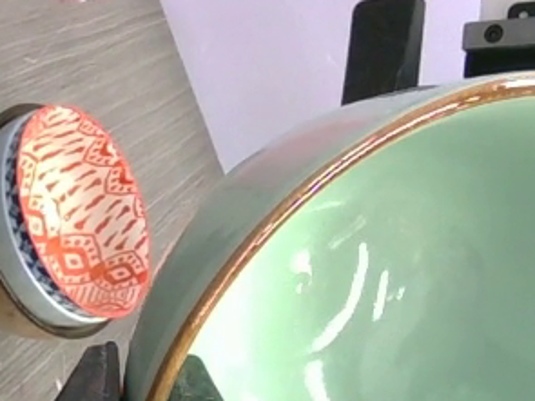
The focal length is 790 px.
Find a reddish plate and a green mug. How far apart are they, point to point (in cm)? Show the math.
Reddish plate: at (80, 196), depth ≈ 42.1 cm
Green mug: at (432, 274), depth ≈ 16.6 cm
Offset in the image plane ≈ 10.5 cm
Depth offset = 42.1 − 16.6 = 25.5 cm
Straight-line distance = √(offset in the image plane² + depth offset²) = √(10.5² + 25.5²) = 27.6 cm
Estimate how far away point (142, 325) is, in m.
0.122
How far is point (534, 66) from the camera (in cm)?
25.0
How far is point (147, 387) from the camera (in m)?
0.112
